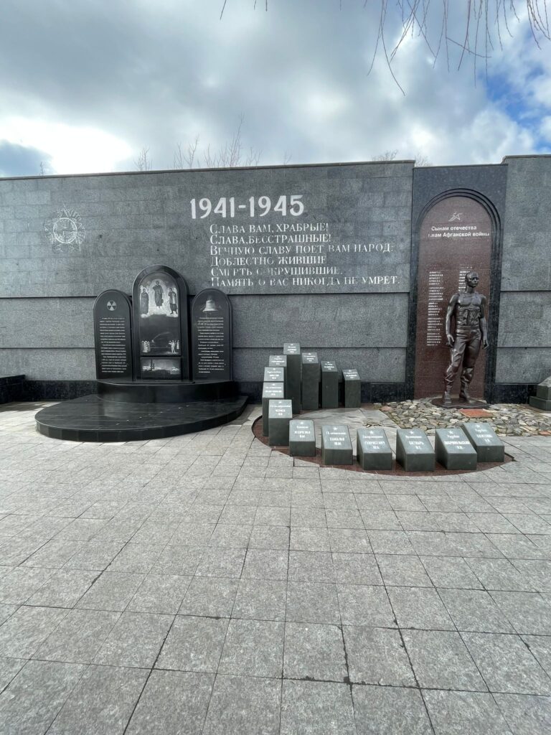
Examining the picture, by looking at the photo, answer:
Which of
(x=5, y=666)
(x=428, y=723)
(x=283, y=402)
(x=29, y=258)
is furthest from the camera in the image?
(x=29, y=258)

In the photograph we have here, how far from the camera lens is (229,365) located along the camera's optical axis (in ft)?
30.6

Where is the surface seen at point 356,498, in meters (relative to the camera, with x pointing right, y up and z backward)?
(0.91, -1.47, -4.12)

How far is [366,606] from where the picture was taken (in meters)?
2.45

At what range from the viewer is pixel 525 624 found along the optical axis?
90.7 inches

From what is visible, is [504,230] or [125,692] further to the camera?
[504,230]

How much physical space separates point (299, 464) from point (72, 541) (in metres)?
2.88

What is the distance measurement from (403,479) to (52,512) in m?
4.05

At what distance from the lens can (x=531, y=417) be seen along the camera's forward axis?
7832 mm

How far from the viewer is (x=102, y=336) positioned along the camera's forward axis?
936cm

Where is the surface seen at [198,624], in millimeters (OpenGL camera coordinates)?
(-485, -1612, -2307)

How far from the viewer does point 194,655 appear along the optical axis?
2.08 metres

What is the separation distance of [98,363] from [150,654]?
8.44 m

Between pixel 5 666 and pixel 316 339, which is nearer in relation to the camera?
pixel 5 666

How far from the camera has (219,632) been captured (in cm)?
224

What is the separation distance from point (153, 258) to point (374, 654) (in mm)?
9721

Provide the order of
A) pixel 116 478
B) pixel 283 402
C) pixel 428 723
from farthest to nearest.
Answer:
pixel 283 402 > pixel 116 478 > pixel 428 723

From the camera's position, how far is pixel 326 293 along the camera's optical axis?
31.6 ft

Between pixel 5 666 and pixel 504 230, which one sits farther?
pixel 504 230

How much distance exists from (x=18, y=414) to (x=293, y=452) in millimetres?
6978

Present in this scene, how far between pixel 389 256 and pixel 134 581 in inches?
352

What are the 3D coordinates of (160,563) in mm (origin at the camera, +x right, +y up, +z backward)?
(-919, -1565, -2928)

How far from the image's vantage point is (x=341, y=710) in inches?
69.9
